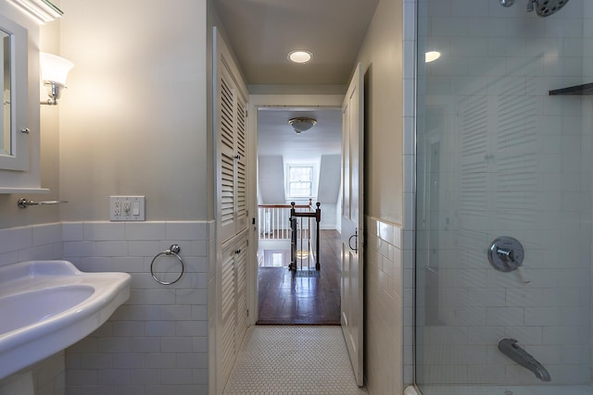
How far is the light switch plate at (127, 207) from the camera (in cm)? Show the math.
Edge pixels: (109, 208), (145, 208)
True size ≈ 17.8 cm
Size in pixels = 145 − 109 = 36 px
Focal length ≈ 270 px
Depth = focal length × true size / size in pixels = 270 × 17.8 / 36 = 133.5 cm
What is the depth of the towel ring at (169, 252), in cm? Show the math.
Edge pixels: (171, 244), (171, 285)
True size ≈ 20.3 cm
Size in pixels = 285 − 244 = 41 px
Depth = focal length × true size / size in pixels = 270 × 20.3 / 41 = 133.7 cm
